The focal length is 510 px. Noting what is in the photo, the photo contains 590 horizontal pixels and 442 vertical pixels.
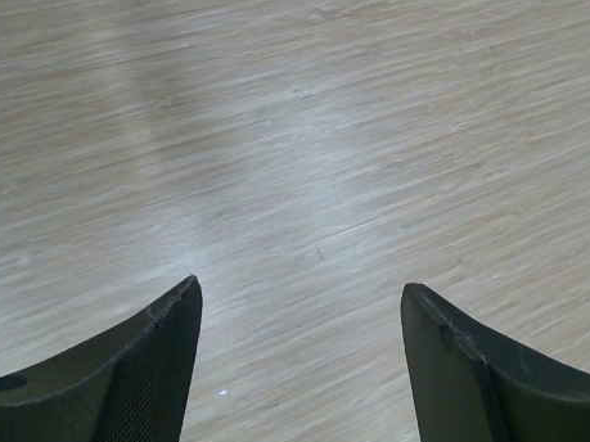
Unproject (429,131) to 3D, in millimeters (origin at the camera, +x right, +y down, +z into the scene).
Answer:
(81, -54, 300)

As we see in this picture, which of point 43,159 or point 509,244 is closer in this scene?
point 43,159

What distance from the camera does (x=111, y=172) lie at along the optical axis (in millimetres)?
242

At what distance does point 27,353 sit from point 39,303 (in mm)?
26

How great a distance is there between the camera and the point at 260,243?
278mm

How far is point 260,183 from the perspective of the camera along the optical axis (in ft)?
0.885

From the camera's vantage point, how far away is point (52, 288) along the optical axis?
24.4cm

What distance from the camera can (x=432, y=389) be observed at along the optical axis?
112 mm

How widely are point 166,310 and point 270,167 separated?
0.161 m

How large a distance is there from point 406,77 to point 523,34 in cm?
8.9

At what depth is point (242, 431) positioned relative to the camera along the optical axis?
30.3 cm

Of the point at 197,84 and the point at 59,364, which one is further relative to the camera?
the point at 197,84

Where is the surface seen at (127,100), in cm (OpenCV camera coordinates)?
(-7.7, -5.5, 23.6)

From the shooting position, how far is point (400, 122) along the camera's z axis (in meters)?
0.291

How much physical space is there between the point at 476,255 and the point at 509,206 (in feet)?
0.133

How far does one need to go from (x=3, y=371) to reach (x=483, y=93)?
0.305m

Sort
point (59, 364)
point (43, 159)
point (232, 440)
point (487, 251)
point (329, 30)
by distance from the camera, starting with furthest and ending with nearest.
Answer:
1. point (487, 251)
2. point (232, 440)
3. point (329, 30)
4. point (43, 159)
5. point (59, 364)

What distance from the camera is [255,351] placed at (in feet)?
0.962

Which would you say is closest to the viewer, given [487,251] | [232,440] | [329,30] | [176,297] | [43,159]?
[176,297]

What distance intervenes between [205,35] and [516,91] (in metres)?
0.198

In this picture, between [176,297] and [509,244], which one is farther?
[509,244]

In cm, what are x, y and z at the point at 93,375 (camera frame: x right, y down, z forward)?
(-3.2, 2.4, 8.0)

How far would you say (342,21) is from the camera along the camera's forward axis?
0.866 ft
